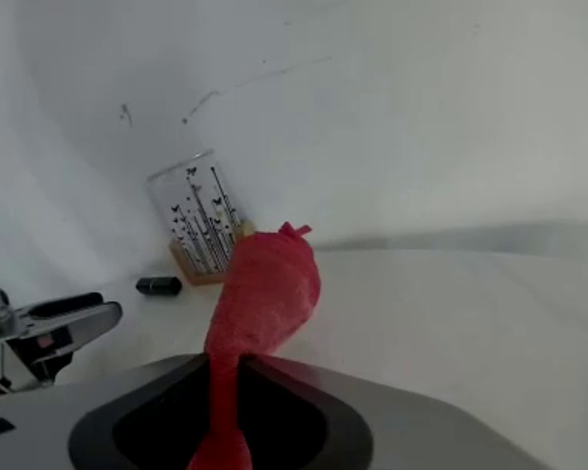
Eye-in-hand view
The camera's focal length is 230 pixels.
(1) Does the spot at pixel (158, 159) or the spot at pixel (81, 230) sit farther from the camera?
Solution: the spot at pixel (81, 230)
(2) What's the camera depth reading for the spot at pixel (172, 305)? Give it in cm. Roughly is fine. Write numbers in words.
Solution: twenty-five centimetres
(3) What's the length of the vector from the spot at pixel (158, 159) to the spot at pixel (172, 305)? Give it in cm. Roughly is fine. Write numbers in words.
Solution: eighteen centimetres
